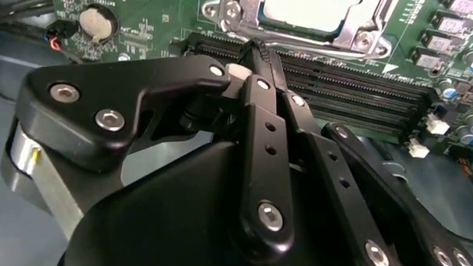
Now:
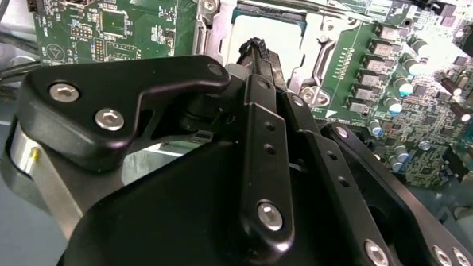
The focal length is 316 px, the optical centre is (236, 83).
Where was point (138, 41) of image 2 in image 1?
out of view
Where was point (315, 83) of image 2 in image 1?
[375, 27]
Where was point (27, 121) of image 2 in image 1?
on the gripper
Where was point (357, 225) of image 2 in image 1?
on the gripper
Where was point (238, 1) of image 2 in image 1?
out of view
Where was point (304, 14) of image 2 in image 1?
out of view
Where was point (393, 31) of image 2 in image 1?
out of view
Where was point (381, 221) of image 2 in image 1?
on the gripper
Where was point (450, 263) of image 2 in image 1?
on the gripper
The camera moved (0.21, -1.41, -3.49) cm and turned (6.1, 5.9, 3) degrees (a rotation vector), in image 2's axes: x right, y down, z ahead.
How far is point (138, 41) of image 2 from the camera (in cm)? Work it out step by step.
Same point in image 1: out of view, so can't triangulate
Estimated depth ≈ 20.0 cm
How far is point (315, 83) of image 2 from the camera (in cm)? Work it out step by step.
Same point in image 1: (375, 27)
Lens distortion: small
With the camera's turn undone = (375, 27) rotated by (-6.1, -5.9, -3) degrees = (334, 57)
Shift in y = 57 - 83 = -26 px
Pixels from centre = 57 - 83 = -26 px
Depth = (focal length * move down - pixels from centre * move ahead) / shift = (316 * (-1.41) - (-26) * (-3.49)) / (-26) = (-445.56 - 90.74) / (-26) = -536.3 / (-26) = 20.6 cm
